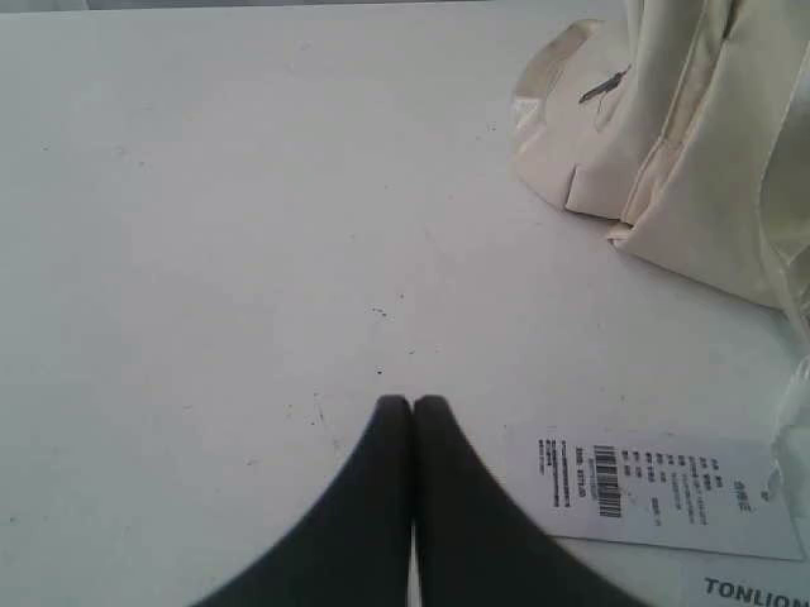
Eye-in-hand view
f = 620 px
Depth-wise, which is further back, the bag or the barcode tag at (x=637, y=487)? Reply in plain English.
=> That's the bag.
